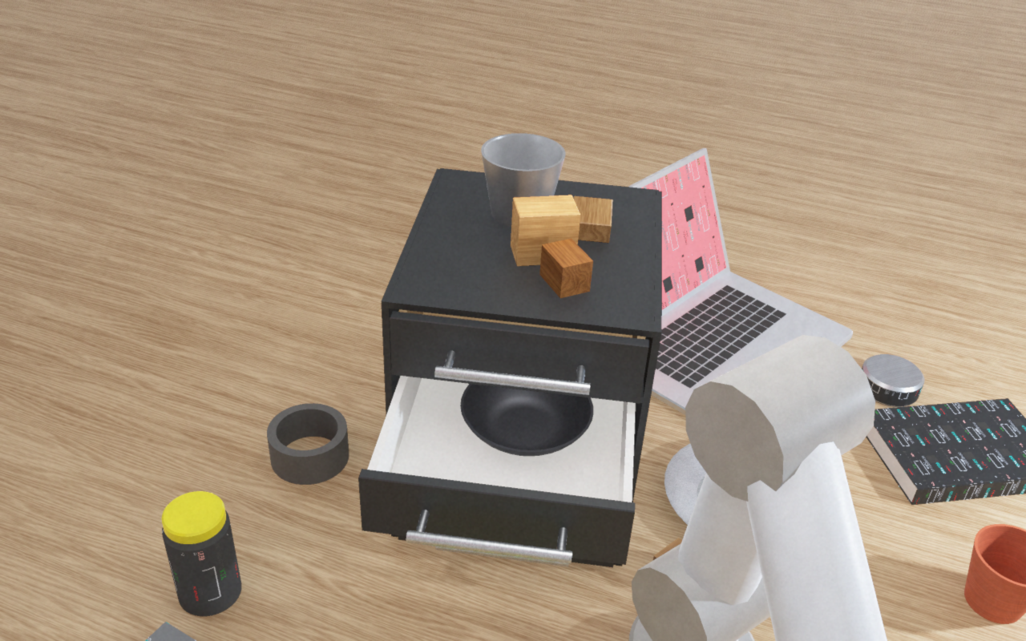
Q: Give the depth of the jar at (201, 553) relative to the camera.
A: about 0.96 m
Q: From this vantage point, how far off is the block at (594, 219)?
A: about 1.03 m
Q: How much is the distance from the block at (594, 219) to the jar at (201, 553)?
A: about 0.53 m
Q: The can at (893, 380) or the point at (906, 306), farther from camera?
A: the point at (906, 306)
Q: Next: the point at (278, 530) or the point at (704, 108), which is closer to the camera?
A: the point at (278, 530)
